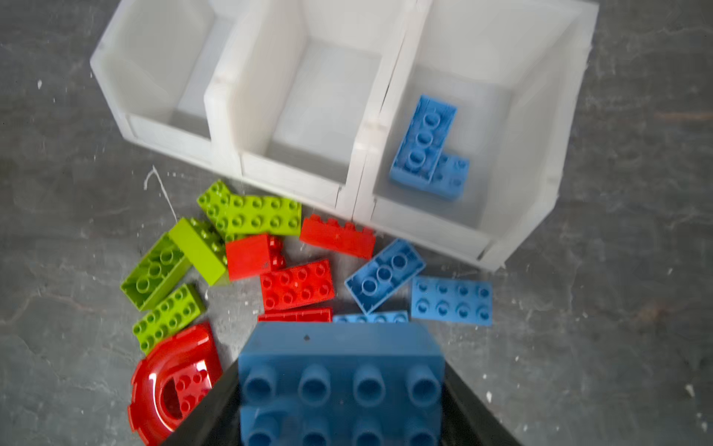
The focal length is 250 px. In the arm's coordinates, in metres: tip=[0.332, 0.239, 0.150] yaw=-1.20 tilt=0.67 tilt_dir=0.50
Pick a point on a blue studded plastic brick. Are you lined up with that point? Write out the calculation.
Blue studded plastic brick: pixel (339, 348)
Spot straight below the gripper: (355, 313)
Gap right in the image ≈ 0.002 m
Gap up in the image ≈ 0.012 m (measured parallel to the ground, though from here the point appears below the landing spot)
Image right, in the arm's axes = (cos(yaw), sin(yaw)) = (cos(-1.20), sin(-1.20)) = (0.362, -0.932)
Image up, in the arm's axes = (-sin(yaw), cos(yaw)) = (0.932, 0.362)
Move = gap right × image right + gap up × image up = 0.002 × (0.362, -0.932) + 0.012 × (0.932, 0.362) = (0.012, 0.002) m
New position = tip + move = (0.332, 0.239) + (0.012, 0.002) = (0.344, 0.241) m
Distance to move = √(0.012² + 0.002²) = 0.012 m
Lined up (within 0.02 m)? 0.012 < 0.02, so yes
